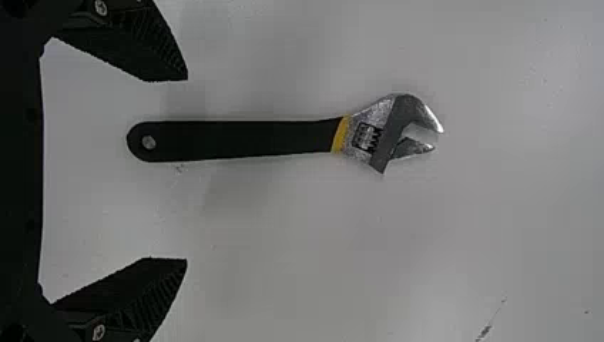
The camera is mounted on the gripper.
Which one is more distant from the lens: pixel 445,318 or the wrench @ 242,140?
pixel 445,318
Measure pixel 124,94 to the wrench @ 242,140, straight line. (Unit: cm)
8.0 cm
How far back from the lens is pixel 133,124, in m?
0.196 m
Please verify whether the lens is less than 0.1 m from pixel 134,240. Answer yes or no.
no
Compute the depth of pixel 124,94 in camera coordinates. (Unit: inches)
7.6 in
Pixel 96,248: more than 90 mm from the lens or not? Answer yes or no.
yes
